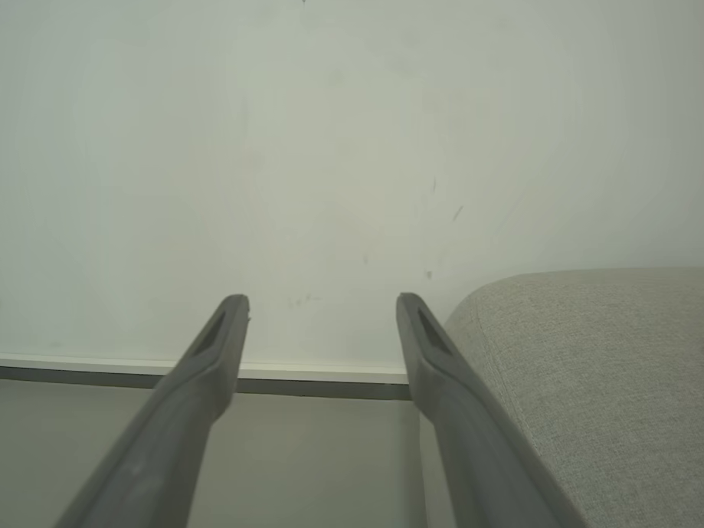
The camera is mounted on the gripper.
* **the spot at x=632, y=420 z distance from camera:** 8.5 in.
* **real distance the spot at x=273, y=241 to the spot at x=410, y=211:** 7.8 in.
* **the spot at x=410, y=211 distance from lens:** 20.0 in.
